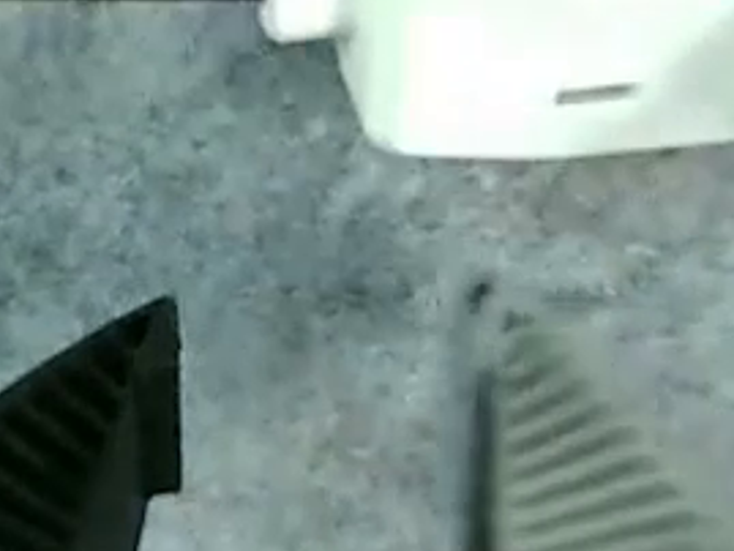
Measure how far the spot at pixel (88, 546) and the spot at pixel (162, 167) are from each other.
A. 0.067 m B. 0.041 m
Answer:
B.
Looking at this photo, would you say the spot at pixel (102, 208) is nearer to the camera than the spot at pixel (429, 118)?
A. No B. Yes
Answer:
A.
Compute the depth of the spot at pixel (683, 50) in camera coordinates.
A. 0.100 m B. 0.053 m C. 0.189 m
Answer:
A.
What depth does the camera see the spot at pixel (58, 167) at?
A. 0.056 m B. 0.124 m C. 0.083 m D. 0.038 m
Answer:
B.
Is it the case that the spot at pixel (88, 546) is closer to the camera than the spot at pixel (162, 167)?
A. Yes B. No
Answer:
A.
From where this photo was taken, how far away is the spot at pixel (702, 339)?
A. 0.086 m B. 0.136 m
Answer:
B.
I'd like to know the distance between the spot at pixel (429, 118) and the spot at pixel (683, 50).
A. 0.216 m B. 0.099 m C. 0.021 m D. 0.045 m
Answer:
C.
